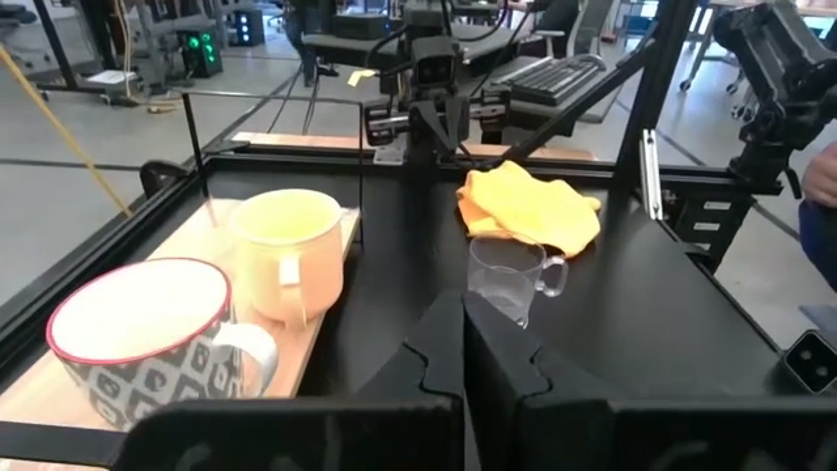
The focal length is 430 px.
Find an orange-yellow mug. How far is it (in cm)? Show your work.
Position in the image: (285, 221)
Opposite edges: (236, 259), (341, 259)
Apparent size = 341 - 236 = 105 px
Real size ≈ 8.1 cm
Distance = focal length * real size / apparent size = 430 * 8.1 / 105 = 33.2 cm
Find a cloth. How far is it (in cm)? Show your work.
Position in the image: (513, 203)
Opposite edges: (458, 191), (597, 222)
Apparent size = sqrt((597 - 458)^2 + (222 - 191)^2) = 142 px
Real size ≈ 20.2 cm
Distance = focal length * real size / apparent size = 430 * 20.2 / 142 = 61.2 cm
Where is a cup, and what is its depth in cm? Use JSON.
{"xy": [147, 339], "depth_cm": 19.9}
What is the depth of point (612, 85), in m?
0.680
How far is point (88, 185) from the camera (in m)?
2.887
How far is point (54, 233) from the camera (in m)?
2.360
